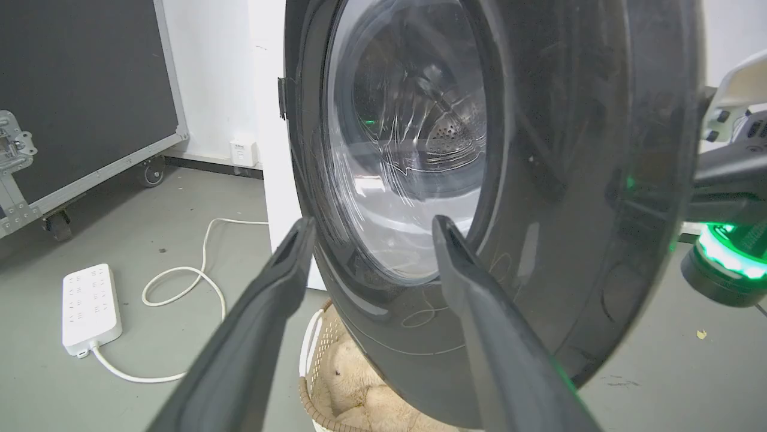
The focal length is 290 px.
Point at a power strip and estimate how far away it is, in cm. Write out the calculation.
Pixel: (91, 326)
Edges: (62, 316), (117, 306)
Size in the image = sqrt((117 - 62)^2 + (316 - 306)^2) = 56 px
Real size: about 10.9 cm
Depth = focal length * real size / size in the image = 290 * 10.9 / 56 = 56.4 cm
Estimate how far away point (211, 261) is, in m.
0.79
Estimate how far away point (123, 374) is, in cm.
52.4
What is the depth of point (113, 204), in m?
0.99
